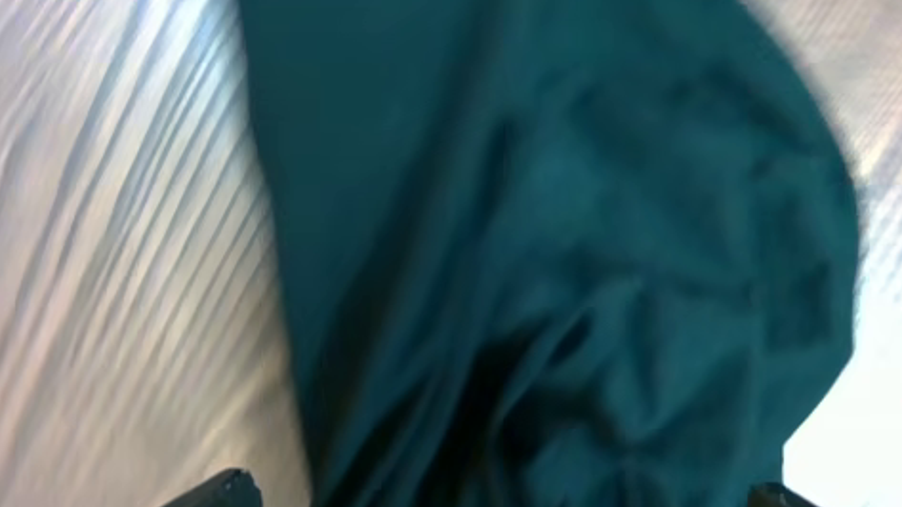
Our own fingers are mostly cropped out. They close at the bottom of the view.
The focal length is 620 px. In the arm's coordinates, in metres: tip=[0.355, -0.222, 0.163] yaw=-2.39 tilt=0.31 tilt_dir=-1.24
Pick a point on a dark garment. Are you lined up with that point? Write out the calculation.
Dark garment: pixel (555, 170)
Spot straight below the gripper: (450, 298)
Offset right in the picture: about 0.044 m
Offset up in the picture: about 0.053 m
Picture right, in the arm's axes = (cos(yaw), sin(yaw)) = (cos(-2.39), sin(-2.39)) = (-0.731, -0.683)
Picture up, in the arm's axes = (-sin(yaw), cos(yaw)) = (0.683, -0.731)
Move = offset right * picture right + offset up * picture up = 0.044 * (-0.731, -0.683) + 0.053 * (0.683, -0.731) = (0.004, -0.069) m
New position = tip + move = (0.355, -0.222) + (0.004, -0.069) = (0.359, -0.291) m
Distance to move = sqrt(0.004^2 + (-0.069)^2) = 0.069 m
Lined up (within 0.02 m)? 0.069 >= 0.02, so no
